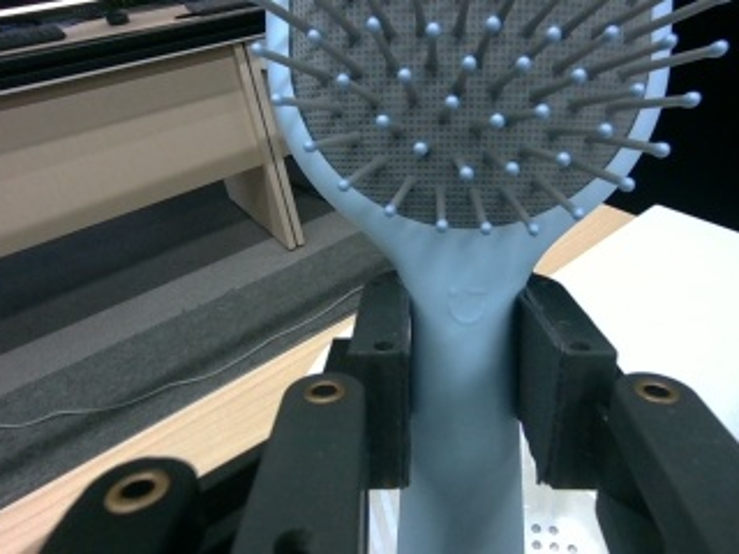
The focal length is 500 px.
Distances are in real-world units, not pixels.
**Compute the norm of the vector from the spot at (301, 31) to the spot at (571, 144).**
5 centimetres

**Tell me the distance from the viewpoint to the spot at (15, 146).**
125 centimetres

**Give an estimate of the distance between the spot at (15, 146) and the spot at (421, 485).**
146 centimetres

**From the camera's point of view, is the spot at (571, 144) more than 4.3 centimetres away? Answer yes or no.**
yes

**Camera-to-spot at (548, 462) range?**
8 centimetres

**Along the viewing direction, how far away is the spot at (301, 31)?**
8 centimetres

**Depth estimate for the spot at (421, 485), please.**
10 centimetres

**Please estimate how far the spot at (548, 462) lies from the spot at (412, 171).**
5 centimetres

